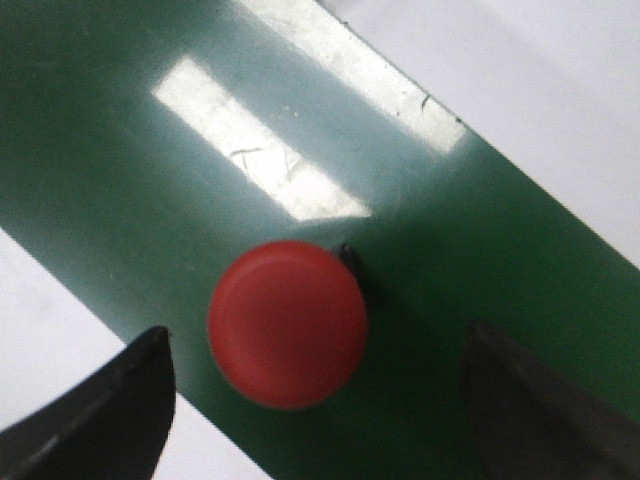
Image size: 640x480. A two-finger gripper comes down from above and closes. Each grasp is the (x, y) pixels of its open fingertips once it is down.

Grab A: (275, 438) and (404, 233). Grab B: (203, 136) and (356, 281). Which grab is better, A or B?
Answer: A

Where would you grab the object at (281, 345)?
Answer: [[222, 233], [378, 385]]

